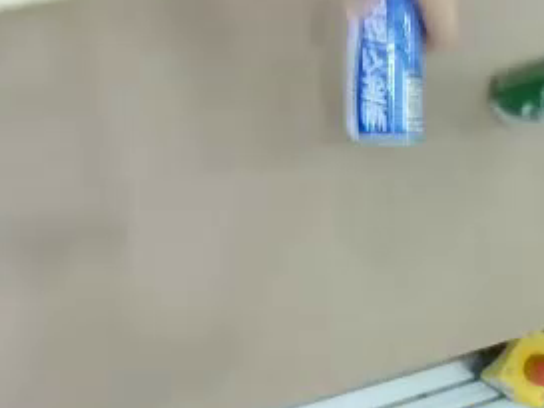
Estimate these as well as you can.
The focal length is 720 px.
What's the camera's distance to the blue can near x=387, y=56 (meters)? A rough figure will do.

0.53 meters

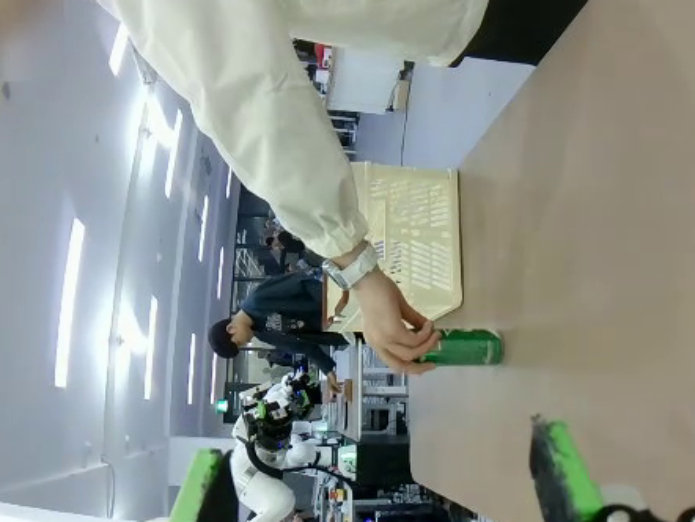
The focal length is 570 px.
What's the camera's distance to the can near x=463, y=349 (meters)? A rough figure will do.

0.75 meters

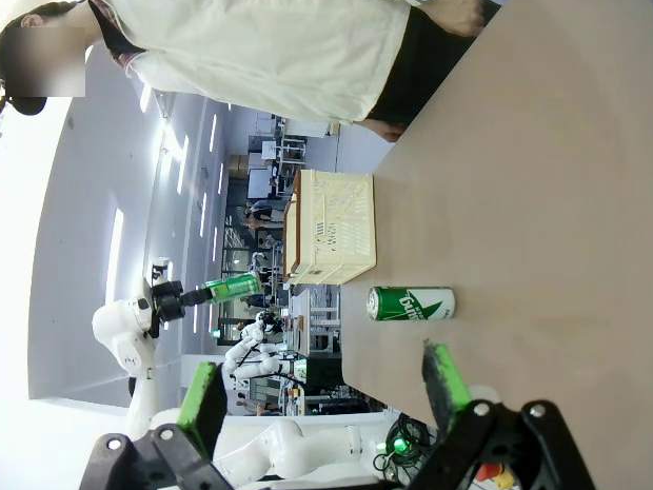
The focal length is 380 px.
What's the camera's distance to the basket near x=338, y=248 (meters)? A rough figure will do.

0.95 meters

